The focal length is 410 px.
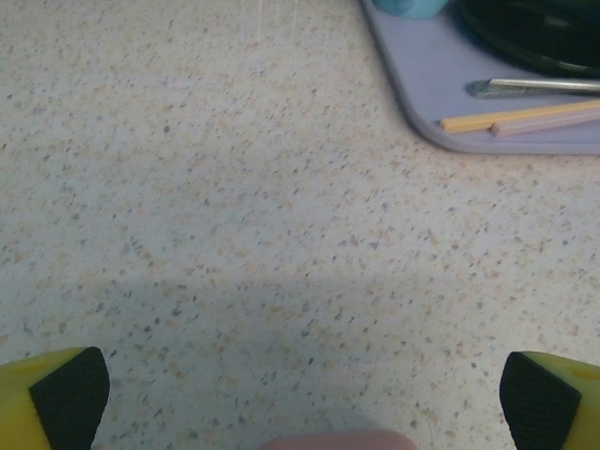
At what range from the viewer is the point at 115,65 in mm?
254

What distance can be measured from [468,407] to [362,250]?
7.7 centimetres

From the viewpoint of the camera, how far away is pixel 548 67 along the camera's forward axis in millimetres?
277

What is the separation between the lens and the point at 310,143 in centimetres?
23.1

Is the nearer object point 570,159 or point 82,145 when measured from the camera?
point 82,145

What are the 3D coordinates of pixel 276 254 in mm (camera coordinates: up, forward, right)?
(-14, 187, -10)

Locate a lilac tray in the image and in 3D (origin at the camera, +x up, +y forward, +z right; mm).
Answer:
(435, 86), at (92, 269, 90)

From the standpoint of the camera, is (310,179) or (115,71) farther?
(115,71)

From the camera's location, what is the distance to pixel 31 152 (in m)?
0.207

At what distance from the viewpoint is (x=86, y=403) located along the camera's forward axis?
89 millimetres

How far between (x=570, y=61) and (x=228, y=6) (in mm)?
250

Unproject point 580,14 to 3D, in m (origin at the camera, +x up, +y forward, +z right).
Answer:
(0.172, 0.330, 0.229)

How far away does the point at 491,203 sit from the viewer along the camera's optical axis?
0.220 m

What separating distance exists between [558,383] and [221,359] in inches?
4.53

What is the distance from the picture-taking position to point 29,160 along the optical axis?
0.667 feet

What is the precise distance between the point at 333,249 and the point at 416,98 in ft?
0.414

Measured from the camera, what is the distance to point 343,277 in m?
0.184

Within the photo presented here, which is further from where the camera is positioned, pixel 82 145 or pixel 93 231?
pixel 82 145
